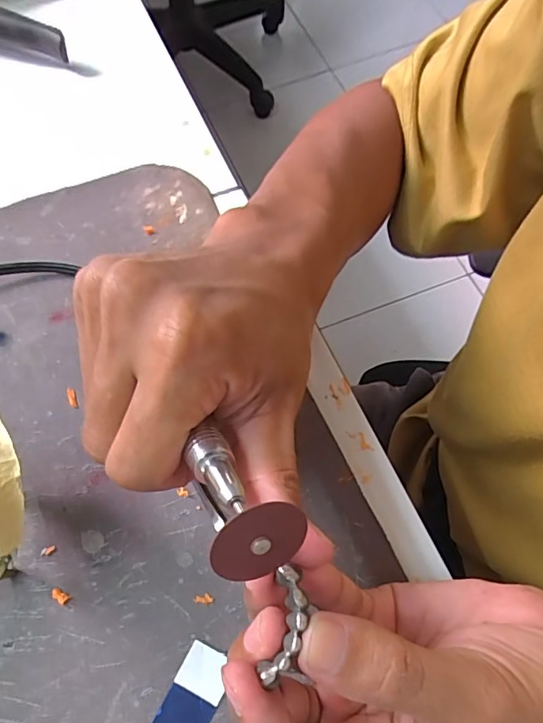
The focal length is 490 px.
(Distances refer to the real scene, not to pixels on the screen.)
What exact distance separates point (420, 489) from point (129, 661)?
31.2cm

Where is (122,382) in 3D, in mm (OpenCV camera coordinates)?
(-47, 9, 150)

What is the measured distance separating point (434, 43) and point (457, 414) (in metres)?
0.22

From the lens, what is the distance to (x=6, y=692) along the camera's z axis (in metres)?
0.17

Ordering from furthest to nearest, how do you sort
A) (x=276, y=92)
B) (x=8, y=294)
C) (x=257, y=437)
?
1. (x=276, y=92)
2. (x=8, y=294)
3. (x=257, y=437)

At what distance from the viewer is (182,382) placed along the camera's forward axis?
138mm

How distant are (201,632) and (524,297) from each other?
24.0 cm

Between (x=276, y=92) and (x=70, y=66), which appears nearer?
(x=70, y=66)

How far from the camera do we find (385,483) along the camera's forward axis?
9.00 inches

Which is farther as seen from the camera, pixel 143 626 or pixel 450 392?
pixel 450 392

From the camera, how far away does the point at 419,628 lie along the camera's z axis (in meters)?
0.16

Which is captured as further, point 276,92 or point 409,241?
point 276,92

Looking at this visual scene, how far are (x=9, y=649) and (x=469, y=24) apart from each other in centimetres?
38.6

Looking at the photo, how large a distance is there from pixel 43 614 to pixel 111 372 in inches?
4.78

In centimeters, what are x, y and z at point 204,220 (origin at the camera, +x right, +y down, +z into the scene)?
(-4.1, -7.3, 30.6)

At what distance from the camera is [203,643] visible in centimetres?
18.0

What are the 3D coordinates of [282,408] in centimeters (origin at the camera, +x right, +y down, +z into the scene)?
(0.3, 1.9, 16.6)

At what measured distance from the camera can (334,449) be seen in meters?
0.23

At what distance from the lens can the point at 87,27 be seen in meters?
0.41

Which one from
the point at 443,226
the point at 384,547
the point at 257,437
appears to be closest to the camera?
the point at 257,437

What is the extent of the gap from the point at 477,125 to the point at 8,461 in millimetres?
299

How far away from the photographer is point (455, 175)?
0.32 m

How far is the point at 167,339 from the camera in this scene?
0.14 meters
